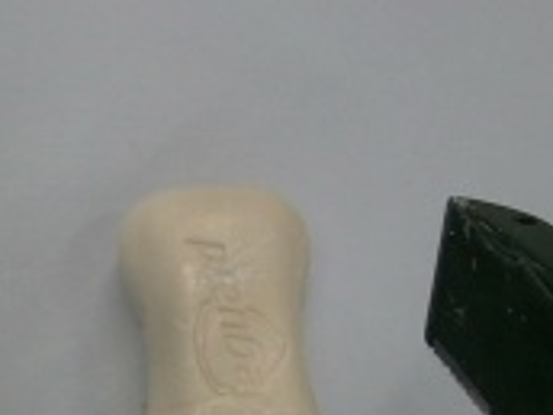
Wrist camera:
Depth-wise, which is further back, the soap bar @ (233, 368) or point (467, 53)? That would be point (467, 53).
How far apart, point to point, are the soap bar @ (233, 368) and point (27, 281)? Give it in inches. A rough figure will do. About 3in, straight-line.
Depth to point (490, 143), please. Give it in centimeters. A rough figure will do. It's about 24cm away.
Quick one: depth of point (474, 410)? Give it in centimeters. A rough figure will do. Around 21cm.
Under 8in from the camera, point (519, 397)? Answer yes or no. yes
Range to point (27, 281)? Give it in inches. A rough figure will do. The camera is 7in from point (27, 281).
